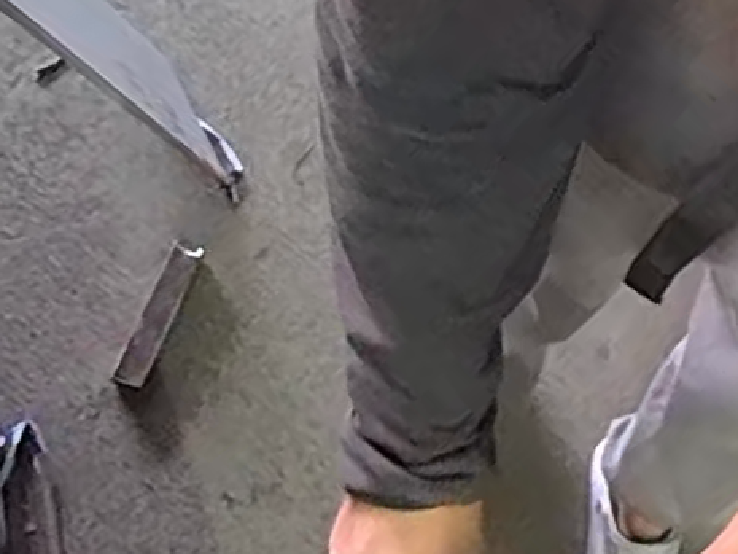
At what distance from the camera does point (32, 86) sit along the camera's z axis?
50.96 inches

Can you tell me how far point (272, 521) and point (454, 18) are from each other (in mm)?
910

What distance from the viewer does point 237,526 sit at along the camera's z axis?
1.12 metres

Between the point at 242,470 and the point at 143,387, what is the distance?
0.502 feet

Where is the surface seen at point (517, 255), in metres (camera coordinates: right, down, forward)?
(0.060, -0.009, 0.393)

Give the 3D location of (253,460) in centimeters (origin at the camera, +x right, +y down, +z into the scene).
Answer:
(-13.5, 21.5, 114.2)

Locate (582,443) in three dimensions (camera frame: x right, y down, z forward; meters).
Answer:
(0.257, 0.200, 1.167)

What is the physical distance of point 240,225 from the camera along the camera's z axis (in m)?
1.24

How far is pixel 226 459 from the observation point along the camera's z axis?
1141 mm

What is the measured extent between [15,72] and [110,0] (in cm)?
15.9

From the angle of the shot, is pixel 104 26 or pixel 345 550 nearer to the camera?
pixel 345 550

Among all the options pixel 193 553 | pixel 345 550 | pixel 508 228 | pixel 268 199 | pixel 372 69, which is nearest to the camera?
pixel 372 69

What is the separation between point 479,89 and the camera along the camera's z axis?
1.079 ft

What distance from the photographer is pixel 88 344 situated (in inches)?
46.63

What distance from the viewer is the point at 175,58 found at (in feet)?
4.34

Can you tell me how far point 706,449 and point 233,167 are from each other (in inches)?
26.89

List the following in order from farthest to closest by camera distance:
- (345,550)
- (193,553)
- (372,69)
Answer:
(193,553) → (345,550) → (372,69)

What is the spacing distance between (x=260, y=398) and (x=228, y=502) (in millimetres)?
126

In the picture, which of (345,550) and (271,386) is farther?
(271,386)

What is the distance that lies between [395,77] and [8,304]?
0.98 meters

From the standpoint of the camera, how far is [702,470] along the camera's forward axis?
0.90 m

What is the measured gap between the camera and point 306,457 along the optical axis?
3.767ft

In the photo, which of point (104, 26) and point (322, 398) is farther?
point (104, 26)
